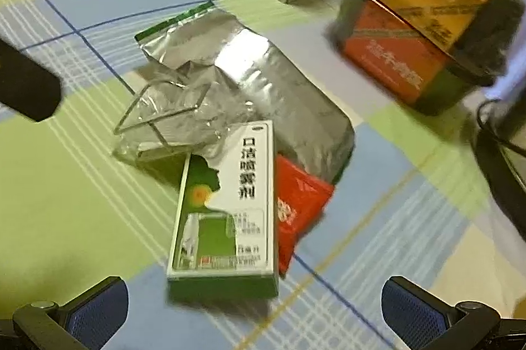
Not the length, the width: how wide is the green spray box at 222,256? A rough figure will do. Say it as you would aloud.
Five centimetres.
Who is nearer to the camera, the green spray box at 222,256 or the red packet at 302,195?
The green spray box.
